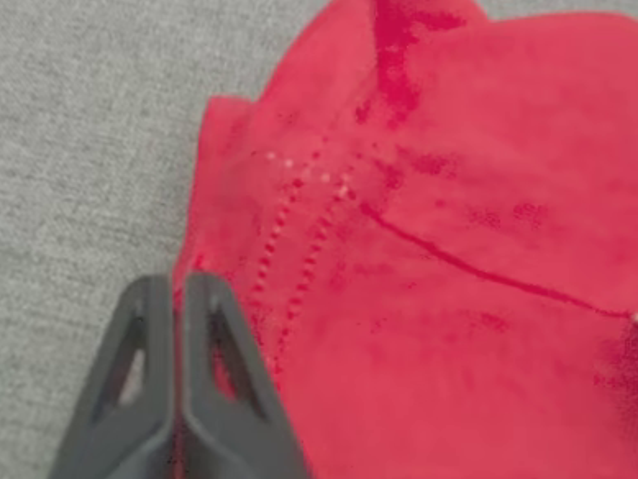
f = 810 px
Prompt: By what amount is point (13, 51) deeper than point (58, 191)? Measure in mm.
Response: Close to 22 mm.

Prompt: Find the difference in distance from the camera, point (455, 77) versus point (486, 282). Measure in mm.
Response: Roughly 26 mm farther from the camera.

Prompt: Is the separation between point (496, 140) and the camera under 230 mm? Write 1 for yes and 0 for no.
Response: 1

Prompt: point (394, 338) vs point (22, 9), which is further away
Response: Point (22, 9), it's more distant.

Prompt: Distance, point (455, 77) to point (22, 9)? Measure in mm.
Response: approx 92 mm

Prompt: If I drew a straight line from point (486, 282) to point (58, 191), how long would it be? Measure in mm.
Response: Around 73 mm, point to point.

